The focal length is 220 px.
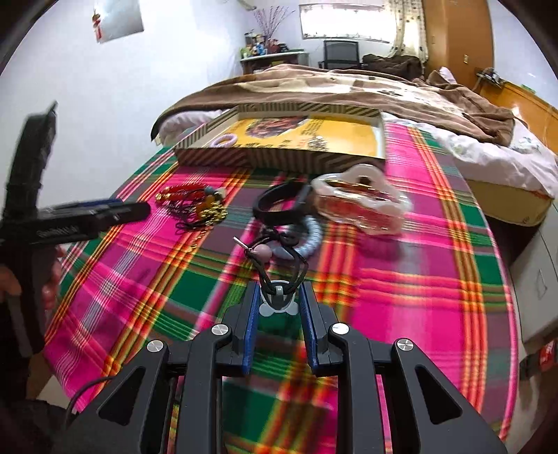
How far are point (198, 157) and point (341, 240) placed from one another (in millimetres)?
248

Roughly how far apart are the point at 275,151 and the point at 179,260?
16.6 cm

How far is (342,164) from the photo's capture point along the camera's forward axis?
0.746ft

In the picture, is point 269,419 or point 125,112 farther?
point 125,112

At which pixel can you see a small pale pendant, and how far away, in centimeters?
(278, 300), 12.0 centimeters

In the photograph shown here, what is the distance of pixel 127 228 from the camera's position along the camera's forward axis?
236 millimetres

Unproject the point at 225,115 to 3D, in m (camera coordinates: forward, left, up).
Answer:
(0.411, 0.114, 0.261)

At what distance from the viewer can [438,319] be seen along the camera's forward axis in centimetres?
11.7

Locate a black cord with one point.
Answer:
[275, 260]

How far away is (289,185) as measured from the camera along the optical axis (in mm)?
223

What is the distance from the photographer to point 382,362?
0.205ft

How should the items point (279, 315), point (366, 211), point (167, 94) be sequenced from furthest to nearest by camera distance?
point (167, 94)
point (366, 211)
point (279, 315)

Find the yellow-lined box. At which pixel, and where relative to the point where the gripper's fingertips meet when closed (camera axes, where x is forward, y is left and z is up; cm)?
(348, 139), offset (18.1, -11.5, 18.9)

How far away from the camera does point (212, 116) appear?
0.672m

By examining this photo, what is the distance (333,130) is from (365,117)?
0.091m

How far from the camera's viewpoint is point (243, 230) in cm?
20.6

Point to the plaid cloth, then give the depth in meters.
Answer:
(401,307), 0.132 meters

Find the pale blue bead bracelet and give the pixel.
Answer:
(314, 238)

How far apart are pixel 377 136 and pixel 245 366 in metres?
0.381

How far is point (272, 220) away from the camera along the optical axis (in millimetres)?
187

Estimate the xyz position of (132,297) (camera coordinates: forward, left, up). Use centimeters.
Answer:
(16.5, 13.9, -6.0)

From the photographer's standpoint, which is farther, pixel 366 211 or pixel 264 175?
pixel 264 175
